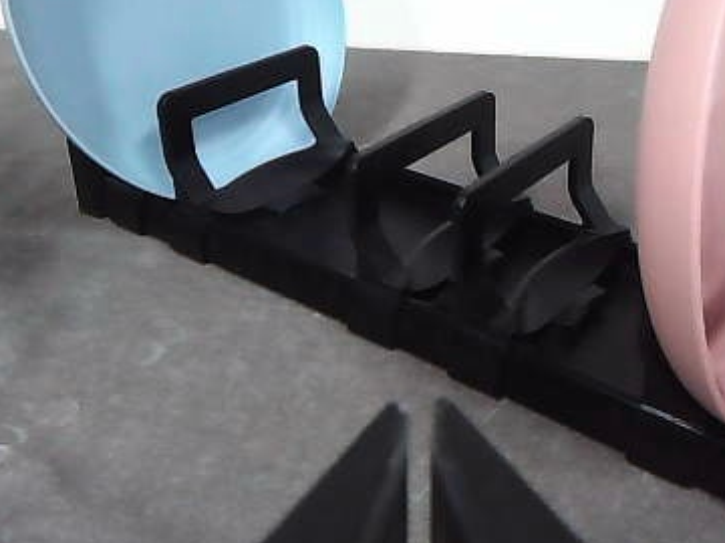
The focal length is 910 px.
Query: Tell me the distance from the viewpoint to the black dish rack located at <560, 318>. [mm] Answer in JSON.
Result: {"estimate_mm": 371}
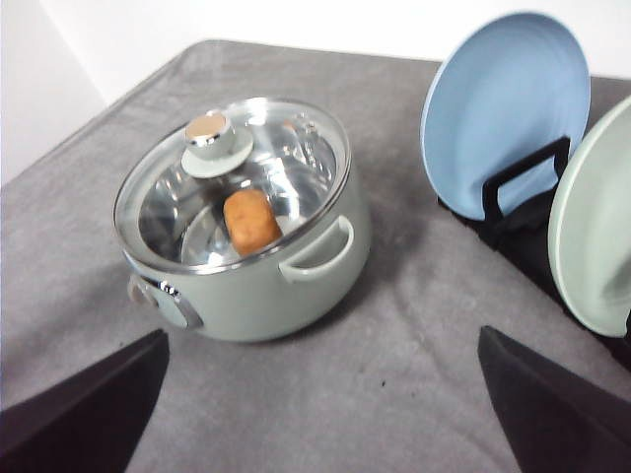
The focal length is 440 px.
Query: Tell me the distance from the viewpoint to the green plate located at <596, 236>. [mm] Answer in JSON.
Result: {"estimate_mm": 366}
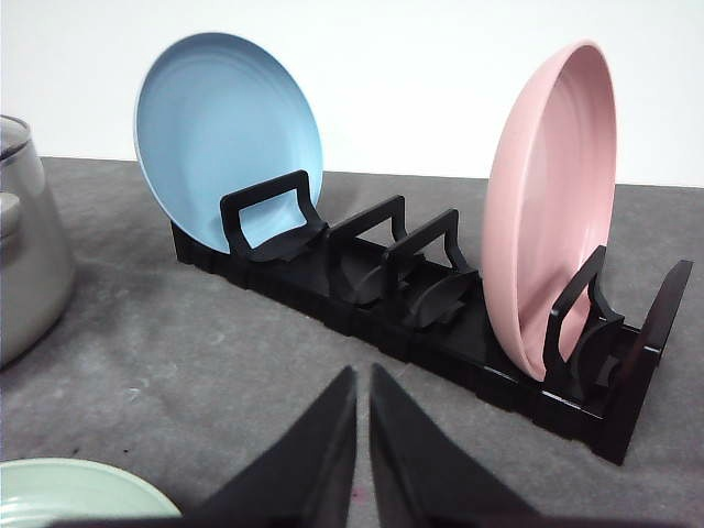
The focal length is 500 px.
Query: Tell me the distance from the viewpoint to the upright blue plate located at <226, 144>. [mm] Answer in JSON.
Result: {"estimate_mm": 467}
